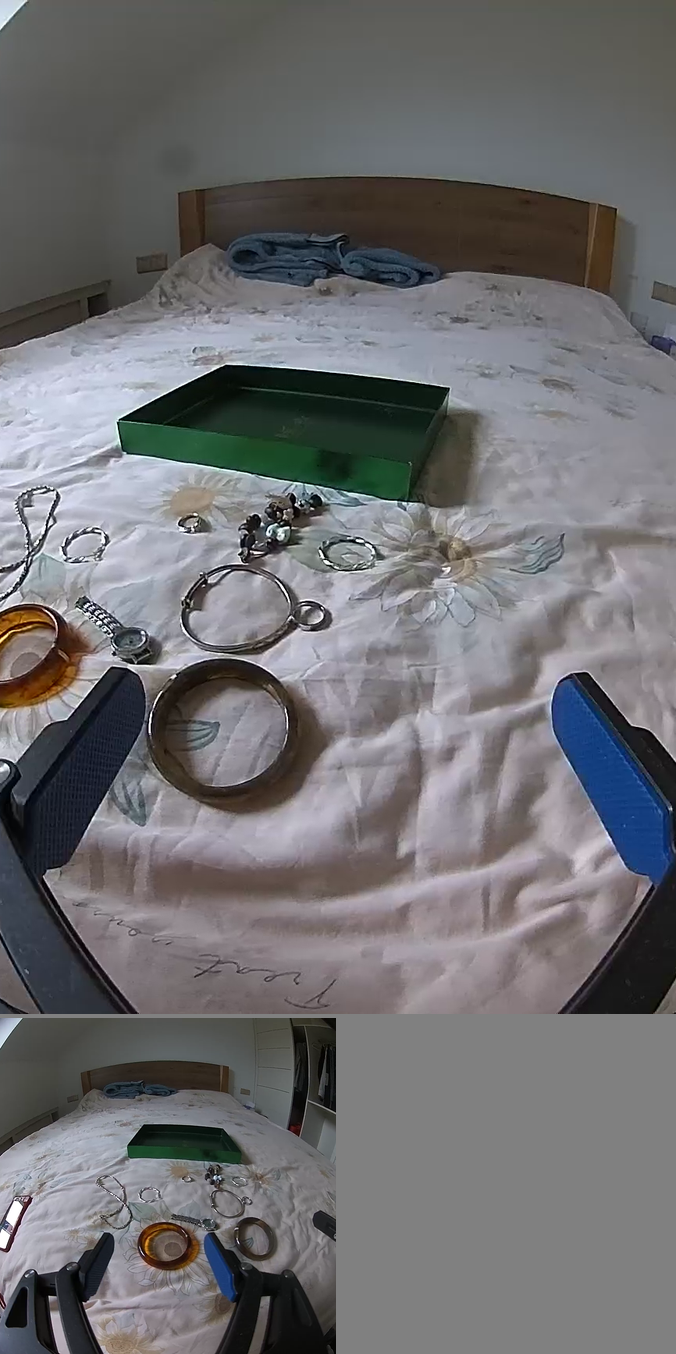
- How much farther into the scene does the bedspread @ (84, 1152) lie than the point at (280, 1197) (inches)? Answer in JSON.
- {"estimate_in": 6.5}
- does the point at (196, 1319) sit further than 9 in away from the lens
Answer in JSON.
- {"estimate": false}
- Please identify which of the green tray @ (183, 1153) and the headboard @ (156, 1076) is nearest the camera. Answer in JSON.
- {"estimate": "green tray"}
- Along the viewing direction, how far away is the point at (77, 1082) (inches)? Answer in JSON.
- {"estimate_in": 58.2}
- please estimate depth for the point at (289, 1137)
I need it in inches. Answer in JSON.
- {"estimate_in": 26.3}
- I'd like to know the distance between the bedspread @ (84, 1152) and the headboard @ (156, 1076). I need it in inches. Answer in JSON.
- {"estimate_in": 64.9}
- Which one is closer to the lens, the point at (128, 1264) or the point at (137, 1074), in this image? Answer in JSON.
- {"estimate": "point at (128, 1264)"}
